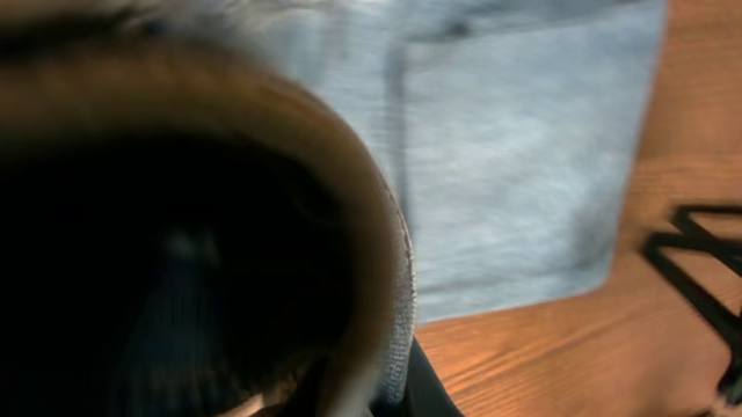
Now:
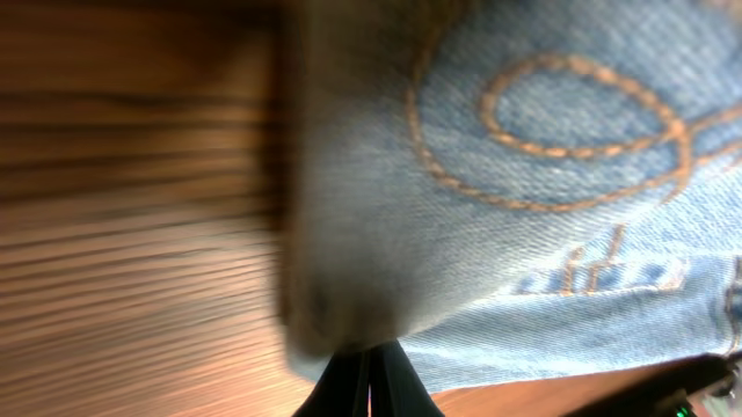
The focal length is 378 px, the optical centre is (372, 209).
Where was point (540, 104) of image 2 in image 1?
[457, 211]
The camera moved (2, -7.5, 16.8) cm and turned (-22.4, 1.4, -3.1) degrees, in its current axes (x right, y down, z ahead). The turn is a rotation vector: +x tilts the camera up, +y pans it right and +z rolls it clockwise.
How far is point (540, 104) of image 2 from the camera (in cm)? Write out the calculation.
Same point in image 1: (457, 211)
Lens distortion: small
With the camera's turn undone = (457, 211) rotated by (22.4, -1.4, 3.1) degrees = (457, 61)
Parallax in x = 457 - 540 = -83 px
Pixels from centre = 457 - 372 = 85 px
Depth = (focal length · move right - pixels from centre · move ahead) / parallax = (378 · 2 - 85 · 16.8) / (-83) = (756 - 1428) / (-83) = -672 / (-83) = 8.1 cm
